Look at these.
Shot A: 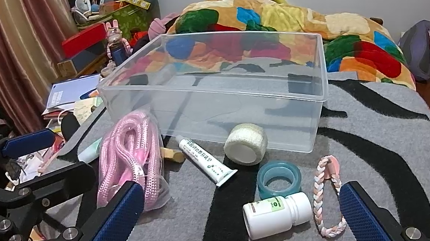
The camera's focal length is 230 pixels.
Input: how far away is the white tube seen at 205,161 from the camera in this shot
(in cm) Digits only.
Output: 22.3
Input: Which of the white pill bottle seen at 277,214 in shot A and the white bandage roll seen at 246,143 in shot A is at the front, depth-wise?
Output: white pill bottle
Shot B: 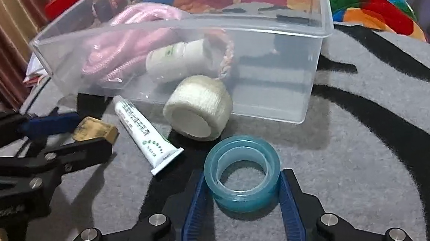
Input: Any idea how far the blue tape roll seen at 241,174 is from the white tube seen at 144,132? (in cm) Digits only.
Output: 7.0
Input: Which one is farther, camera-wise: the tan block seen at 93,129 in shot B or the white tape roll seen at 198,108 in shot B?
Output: tan block
